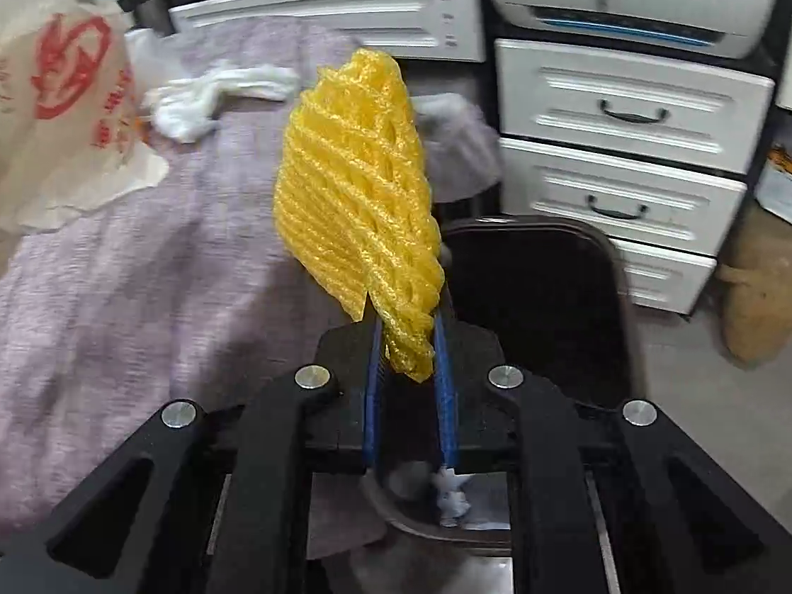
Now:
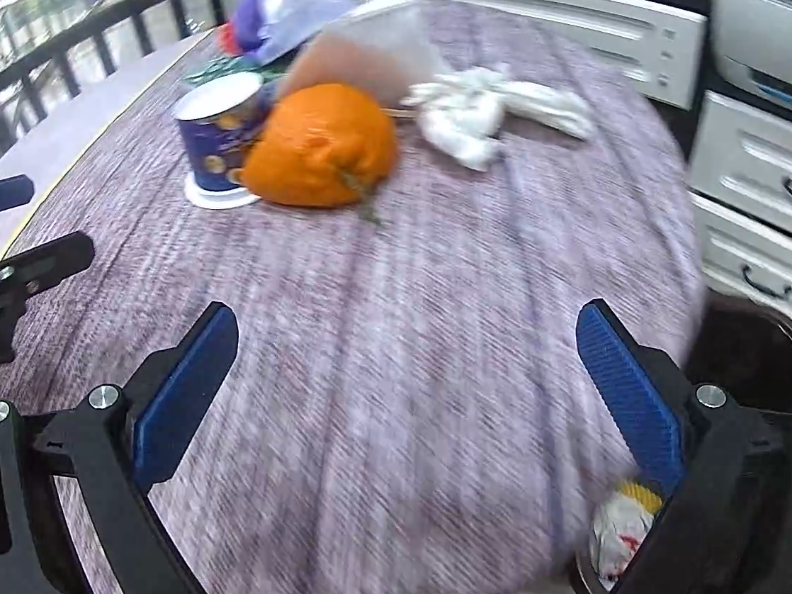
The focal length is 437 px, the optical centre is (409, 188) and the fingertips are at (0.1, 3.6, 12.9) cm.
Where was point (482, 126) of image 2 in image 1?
[199, 110]
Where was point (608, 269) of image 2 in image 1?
[257, 190]
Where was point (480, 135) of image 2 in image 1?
[195, 117]
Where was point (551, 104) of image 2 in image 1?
[245, 80]
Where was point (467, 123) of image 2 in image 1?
[184, 111]
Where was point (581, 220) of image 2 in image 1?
[254, 159]
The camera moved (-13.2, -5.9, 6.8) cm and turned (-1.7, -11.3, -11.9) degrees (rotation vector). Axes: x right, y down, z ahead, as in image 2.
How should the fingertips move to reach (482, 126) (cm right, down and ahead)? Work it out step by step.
Same point in image 1: (199, 110)
Lens distortion: too large to triangulate
Depth ≈ 26.3 cm
Right of the camera = (x − centre x) × depth ÷ focal length = (482 − 409) × 26.3 ÷ 437 = 4.4 cm
Down from the camera = (y − centre y) × depth ÷ focal length = (126 − 188) × 26.3 ÷ 437 = -3.7 cm
From the fingertips = (right, down, depth) − fingertips = (4.4, -3.7, 26.3) − (0.1, 3.6, 12.9) = (4.3, -7.3, 13.4) cm
Between the fingers? no
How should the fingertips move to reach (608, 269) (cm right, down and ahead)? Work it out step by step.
Same point in image 1: (257, 190)
Lens distortion: too large to triangulate
Depth ≈ 19.1 cm
Right of the camera ≈ 9.5 cm
Down from the camera ≈ 3.9 cm
From the fingertips = (right, down, depth) − fingertips = (9.5, 3.9, 19.1) − (0.1, 3.6, 12.9) = (9.4, 0.3, 6.2) cm
Between the fingers? no
